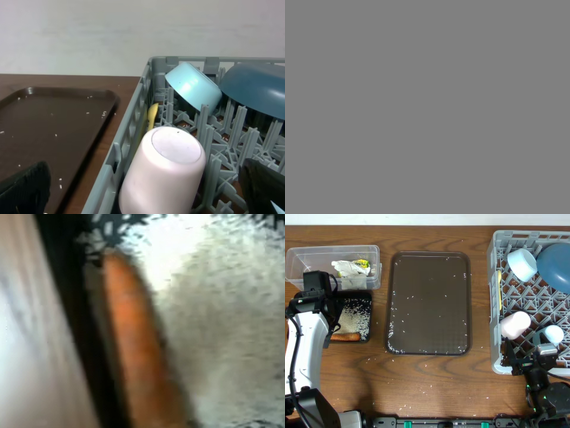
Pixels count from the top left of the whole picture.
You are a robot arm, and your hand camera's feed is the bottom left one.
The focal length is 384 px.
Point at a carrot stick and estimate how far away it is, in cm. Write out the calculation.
Location: (150, 397)
Edges: (121, 382), (170, 366)
Span in the image = sqrt((170 - 121)^2 + (382 - 366)^2) = 52 px
Real span ≈ 2.7 cm
Depth = focal length * real span / span in the image = 384 * 2.7 / 52 = 19.9 cm
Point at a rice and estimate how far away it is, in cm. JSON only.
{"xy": [246, 338], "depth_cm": 21.2}
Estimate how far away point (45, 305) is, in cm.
20.5
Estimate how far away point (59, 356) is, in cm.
20.8
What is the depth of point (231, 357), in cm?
21.2
